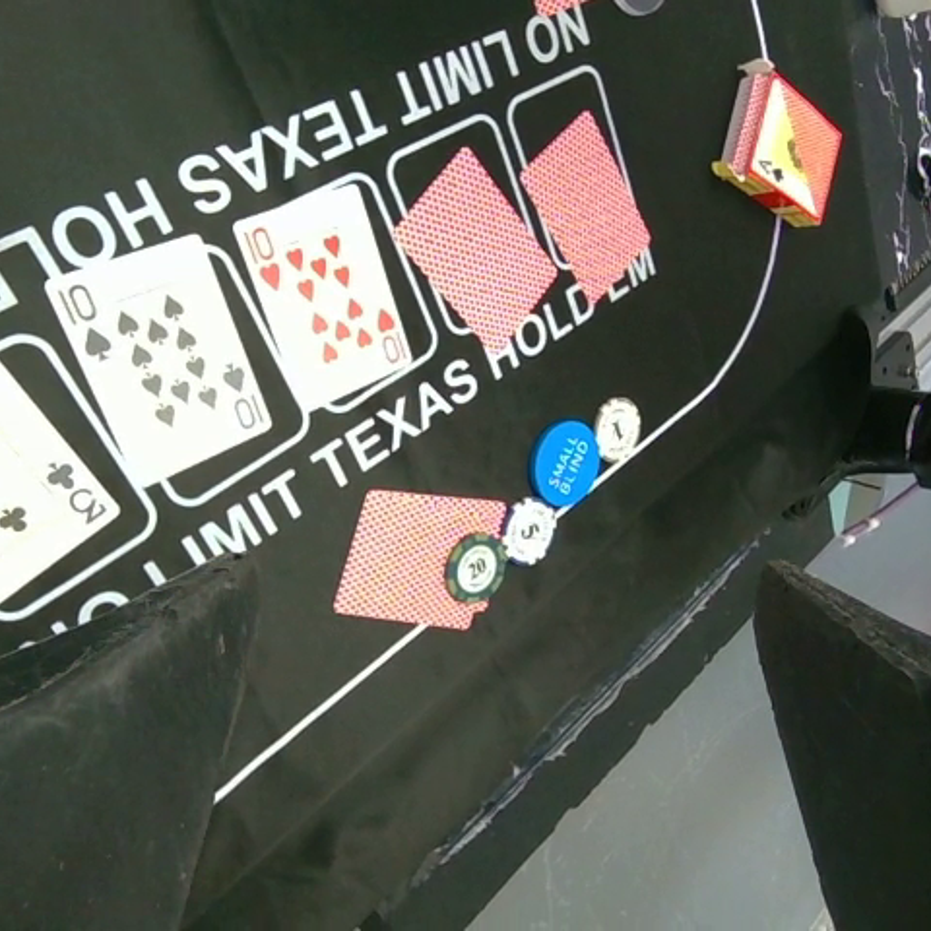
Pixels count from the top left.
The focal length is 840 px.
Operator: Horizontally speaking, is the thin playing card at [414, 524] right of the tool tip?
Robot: No.
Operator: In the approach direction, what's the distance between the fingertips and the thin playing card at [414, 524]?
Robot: 174 mm.
